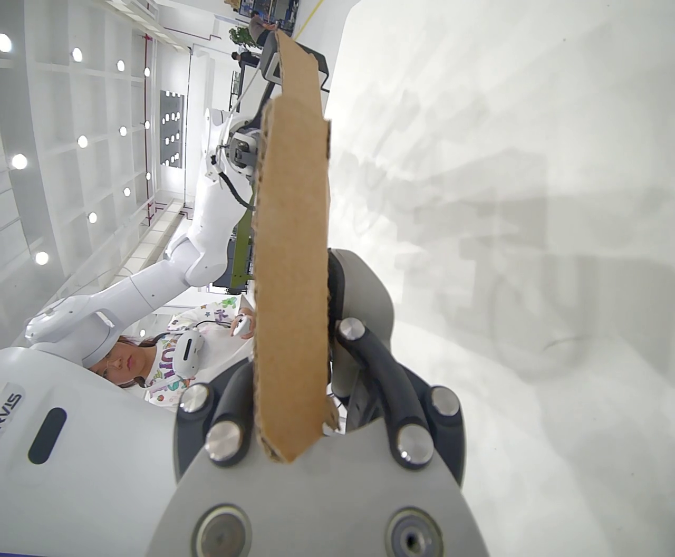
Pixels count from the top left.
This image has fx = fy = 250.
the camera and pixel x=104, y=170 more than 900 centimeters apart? no
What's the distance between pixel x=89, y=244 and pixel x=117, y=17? 418 centimeters
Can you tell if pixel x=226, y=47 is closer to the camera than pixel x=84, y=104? no
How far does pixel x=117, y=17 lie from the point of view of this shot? 396 centimeters
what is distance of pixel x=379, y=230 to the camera 35 centimeters
